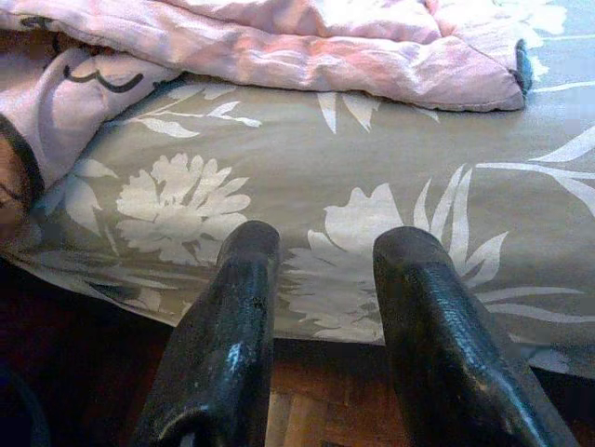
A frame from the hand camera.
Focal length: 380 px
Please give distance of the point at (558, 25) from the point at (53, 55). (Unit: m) 0.354 m
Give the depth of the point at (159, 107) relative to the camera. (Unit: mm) 264 mm
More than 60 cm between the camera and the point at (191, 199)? no
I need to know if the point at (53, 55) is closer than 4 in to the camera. no
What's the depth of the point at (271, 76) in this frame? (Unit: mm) 251 mm
